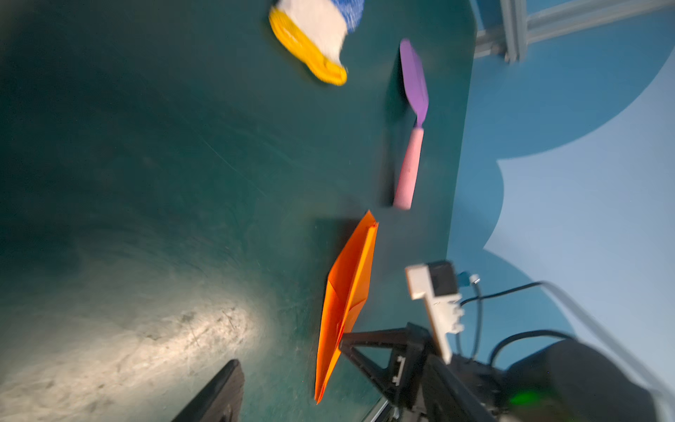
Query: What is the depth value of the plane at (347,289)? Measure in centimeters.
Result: 25.8 cm
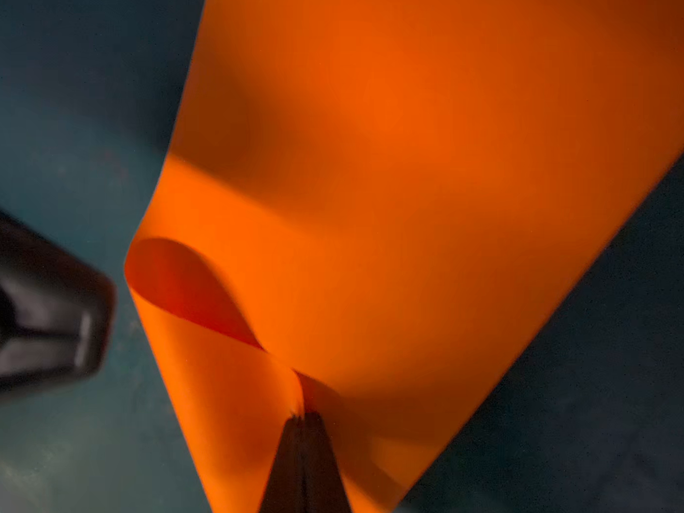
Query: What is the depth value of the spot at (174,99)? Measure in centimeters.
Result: 8.5 cm
